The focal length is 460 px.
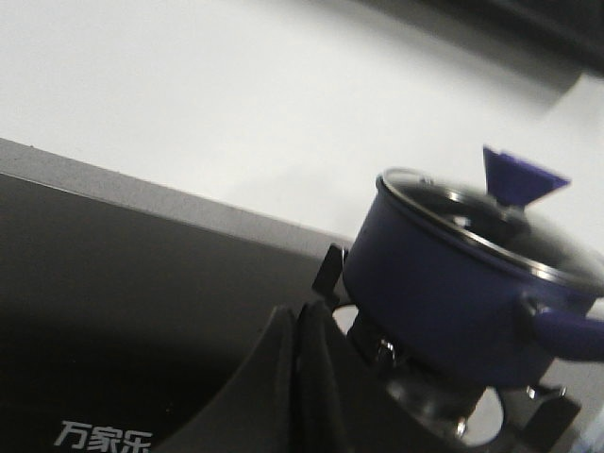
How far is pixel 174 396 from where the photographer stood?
28.2 centimetres

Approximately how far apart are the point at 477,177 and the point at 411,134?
0.376 ft

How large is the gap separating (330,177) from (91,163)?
11.29 inches

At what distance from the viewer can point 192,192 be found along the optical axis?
1.887ft

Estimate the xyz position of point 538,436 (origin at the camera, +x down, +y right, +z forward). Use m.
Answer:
(0.161, 0.166, 0.331)

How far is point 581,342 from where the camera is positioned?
228 mm

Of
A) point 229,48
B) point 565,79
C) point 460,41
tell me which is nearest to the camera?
point 229,48

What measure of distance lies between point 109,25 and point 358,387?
0.516 m

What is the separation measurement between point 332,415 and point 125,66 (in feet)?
1.692

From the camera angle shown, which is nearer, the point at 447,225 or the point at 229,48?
the point at 447,225

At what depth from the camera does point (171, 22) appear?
19.54 inches

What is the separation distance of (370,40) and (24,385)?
465 millimetres

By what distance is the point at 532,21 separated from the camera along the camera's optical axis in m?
0.489

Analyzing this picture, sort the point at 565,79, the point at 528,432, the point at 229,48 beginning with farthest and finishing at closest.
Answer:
the point at 565,79
the point at 229,48
the point at 528,432

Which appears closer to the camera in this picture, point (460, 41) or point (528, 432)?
point (528, 432)

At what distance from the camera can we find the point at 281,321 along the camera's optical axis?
0.324ft

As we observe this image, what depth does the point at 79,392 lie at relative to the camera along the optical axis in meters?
0.262

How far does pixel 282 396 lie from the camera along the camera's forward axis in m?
0.068

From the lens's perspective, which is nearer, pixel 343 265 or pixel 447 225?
pixel 447 225

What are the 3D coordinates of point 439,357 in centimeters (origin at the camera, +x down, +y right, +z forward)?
(9.1, 8.4, 28.6)

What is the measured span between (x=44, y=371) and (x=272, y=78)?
37.8 centimetres

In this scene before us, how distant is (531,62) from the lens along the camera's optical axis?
579 mm

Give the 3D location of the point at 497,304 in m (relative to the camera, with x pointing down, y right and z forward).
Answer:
(0.055, 0.111, 0.268)
